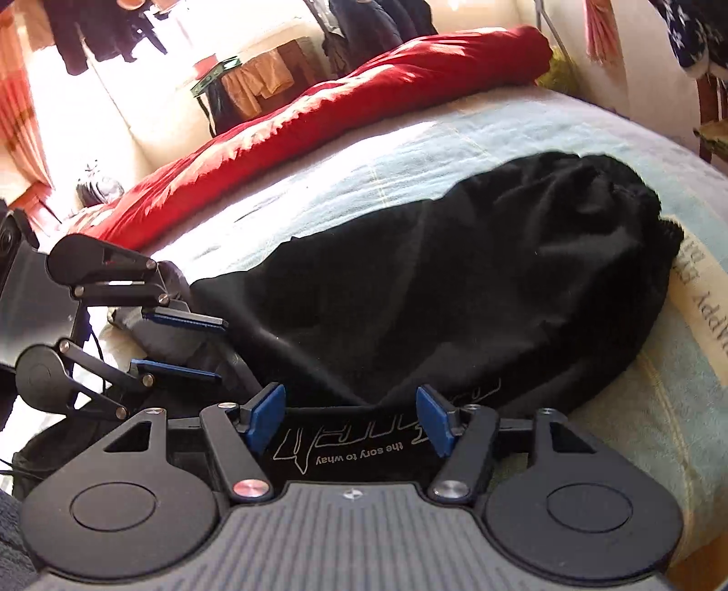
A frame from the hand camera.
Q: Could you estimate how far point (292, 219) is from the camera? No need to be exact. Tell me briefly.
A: The estimated depth of point (292, 219) from the camera is 45 centimetres.
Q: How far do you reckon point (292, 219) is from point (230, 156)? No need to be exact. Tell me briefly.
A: The direct distance between point (292, 219) and point (230, 156) works out to 39 centimetres.
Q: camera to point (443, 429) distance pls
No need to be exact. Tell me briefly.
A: The camera sees point (443, 429) at a depth of 9 centimetres.
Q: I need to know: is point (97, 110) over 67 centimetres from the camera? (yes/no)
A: Yes
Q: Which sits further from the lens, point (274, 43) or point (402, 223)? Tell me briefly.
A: Of point (402, 223) and point (274, 43), the one with the larger depth is point (274, 43).
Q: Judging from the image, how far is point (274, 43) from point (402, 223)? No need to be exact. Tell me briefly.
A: Point (274, 43) and point (402, 223) sit about 230 centimetres from each other.
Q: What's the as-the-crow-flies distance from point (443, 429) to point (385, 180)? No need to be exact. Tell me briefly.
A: The Euclidean distance from point (443, 429) to point (385, 180) measures 39 centimetres.
